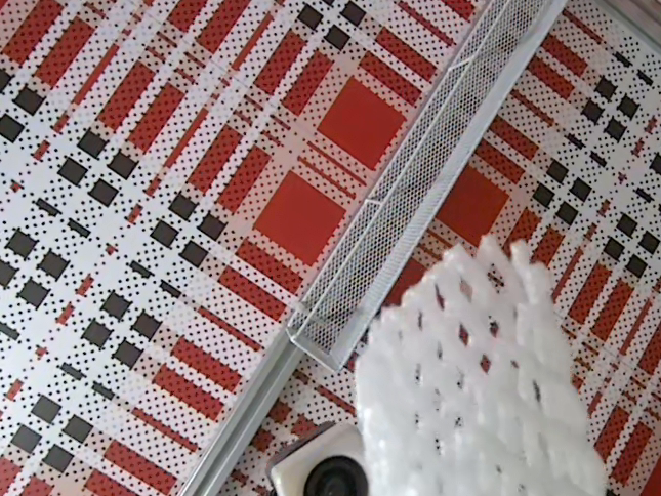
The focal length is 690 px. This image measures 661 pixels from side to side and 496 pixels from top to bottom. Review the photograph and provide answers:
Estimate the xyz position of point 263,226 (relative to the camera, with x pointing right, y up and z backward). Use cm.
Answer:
(-6.2, 2.2, -73.7)

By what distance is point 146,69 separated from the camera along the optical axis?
2.416 ft

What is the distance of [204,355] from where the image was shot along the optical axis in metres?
0.731

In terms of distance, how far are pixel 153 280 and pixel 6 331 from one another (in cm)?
13.9

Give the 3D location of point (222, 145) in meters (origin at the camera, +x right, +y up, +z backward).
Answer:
(-0.103, 0.100, -0.738)

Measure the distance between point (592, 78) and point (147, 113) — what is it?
48.9 centimetres

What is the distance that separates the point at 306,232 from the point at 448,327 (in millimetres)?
630

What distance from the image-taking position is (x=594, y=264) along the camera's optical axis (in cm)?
75.1

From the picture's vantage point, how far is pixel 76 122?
0.732 metres

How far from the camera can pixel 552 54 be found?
0.758 metres

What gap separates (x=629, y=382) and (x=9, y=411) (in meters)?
0.642

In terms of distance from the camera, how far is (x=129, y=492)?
28.56 inches

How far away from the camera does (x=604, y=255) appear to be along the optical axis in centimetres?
75.1

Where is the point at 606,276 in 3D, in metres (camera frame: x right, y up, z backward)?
(0.319, -0.029, -0.750)

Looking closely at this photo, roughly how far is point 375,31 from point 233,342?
34.4 cm

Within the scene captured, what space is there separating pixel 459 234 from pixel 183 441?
1.137 ft

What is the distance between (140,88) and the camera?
0.736 meters

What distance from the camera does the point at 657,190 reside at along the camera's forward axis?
29.80 inches
